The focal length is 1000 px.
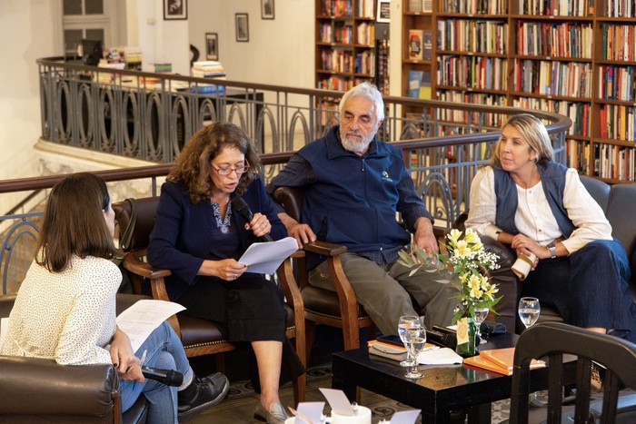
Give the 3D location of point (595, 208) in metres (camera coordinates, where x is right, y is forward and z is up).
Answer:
(1.13, 4.05, 0.01)

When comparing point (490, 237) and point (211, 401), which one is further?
point (490, 237)

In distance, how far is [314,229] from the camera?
4.06 metres

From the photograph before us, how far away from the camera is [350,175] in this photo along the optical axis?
4.11 metres

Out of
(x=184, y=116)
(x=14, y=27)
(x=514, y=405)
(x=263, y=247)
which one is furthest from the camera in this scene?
(x=14, y=27)

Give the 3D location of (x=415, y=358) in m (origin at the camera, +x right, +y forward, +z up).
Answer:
(0.28, 2.91, -0.43)

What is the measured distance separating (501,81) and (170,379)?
21.2 ft

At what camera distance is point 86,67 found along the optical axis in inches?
391

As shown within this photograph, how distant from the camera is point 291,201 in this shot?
4.08 m

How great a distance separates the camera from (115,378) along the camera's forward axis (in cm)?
260

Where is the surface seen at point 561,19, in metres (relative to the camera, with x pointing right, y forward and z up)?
(2.01, 8.24, 1.59)

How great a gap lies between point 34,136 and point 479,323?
9722mm

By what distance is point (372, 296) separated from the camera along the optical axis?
379 centimetres

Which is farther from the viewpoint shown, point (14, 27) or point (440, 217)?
point (14, 27)

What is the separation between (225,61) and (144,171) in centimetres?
949

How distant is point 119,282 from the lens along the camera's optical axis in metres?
2.69

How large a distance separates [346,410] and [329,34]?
945 cm

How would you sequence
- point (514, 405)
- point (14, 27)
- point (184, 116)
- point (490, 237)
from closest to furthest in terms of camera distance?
point (514, 405)
point (490, 237)
point (184, 116)
point (14, 27)

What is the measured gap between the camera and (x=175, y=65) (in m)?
10.9

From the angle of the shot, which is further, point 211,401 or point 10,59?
point 10,59

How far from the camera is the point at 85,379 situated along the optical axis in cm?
254

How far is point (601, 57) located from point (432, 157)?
5.37ft

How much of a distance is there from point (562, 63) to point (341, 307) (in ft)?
17.0
